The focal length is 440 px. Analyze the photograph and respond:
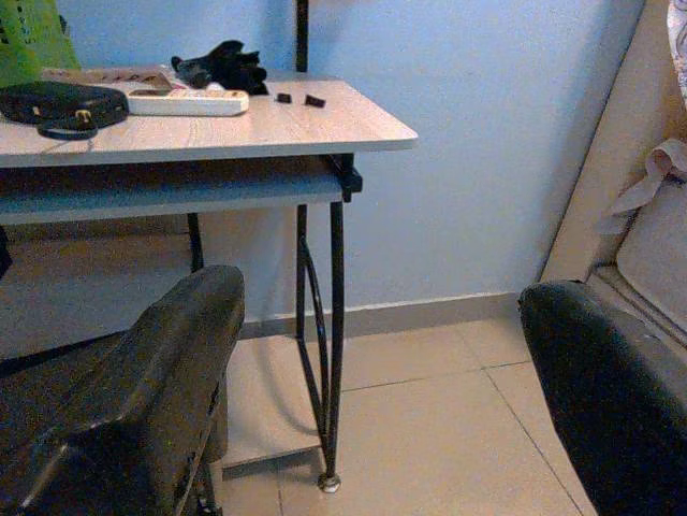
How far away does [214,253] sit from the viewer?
3.187 feet

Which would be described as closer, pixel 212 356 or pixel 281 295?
pixel 212 356

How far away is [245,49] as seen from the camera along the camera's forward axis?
0.775 m

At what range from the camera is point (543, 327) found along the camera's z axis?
9.2cm

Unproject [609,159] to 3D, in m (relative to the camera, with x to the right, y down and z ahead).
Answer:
(0.610, -0.235, 1.015)

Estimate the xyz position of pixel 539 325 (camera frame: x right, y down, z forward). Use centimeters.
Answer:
(4.1, 1.4, 9.4)

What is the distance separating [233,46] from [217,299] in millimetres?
575

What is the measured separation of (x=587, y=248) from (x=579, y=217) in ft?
0.271

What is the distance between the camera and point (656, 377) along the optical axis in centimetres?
6.3

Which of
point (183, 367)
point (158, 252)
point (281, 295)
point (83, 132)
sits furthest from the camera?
point (281, 295)

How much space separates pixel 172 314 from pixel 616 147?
114.7 cm

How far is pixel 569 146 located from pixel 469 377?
0.624 m

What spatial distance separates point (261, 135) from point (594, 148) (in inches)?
36.25

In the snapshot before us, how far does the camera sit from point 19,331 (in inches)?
25.94

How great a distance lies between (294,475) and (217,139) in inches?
28.13

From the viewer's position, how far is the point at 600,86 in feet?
3.302

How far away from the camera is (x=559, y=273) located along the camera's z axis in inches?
47.37

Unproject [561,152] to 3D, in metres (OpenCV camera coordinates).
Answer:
(0.531, -0.267, 1.079)

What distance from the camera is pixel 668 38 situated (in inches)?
33.32

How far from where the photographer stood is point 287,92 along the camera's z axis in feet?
2.102

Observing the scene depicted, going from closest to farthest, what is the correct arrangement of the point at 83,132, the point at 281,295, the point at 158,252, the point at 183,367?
1. the point at 183,367
2. the point at 83,132
3. the point at 158,252
4. the point at 281,295

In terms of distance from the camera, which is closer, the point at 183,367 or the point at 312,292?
the point at 183,367

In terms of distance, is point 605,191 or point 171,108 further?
point 605,191
